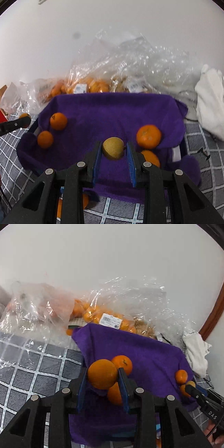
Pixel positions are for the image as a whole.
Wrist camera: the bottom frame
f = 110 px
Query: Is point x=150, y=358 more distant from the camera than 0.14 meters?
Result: yes
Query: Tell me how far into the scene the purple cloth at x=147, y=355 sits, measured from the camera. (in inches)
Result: Its depth is about 10.9 inches.
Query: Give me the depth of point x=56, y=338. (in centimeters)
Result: Approximately 19.8 centimeters.
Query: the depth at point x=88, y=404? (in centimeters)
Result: Somewhere near 11.7 centimeters.
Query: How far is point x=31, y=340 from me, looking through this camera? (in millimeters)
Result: It's about 163 millimeters away.
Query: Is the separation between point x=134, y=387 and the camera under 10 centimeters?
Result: yes
